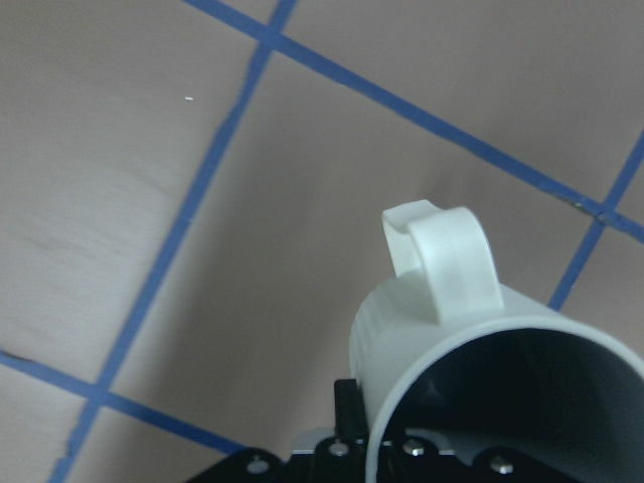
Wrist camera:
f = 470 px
- Compute the depth of the surface at (569, 191) in camera coordinates. In inches, please.
- 11.9 in.
- Check whether the distance from the camera to the surface at (140, 291) is below 20 in. True or false?
- True.
- Find the depth of the surface at (480, 374). In inches, please.
- 8.2 in.
- The surface at (459, 464) closer than the surface at (504, 220)? True or false?
- True.
- Estimate how far from the lens the surface at (232, 325) is. In inches, please.
- 11.5 in.
- Find the depth of the surface at (523, 61). In inches, please.
- 11.5 in.
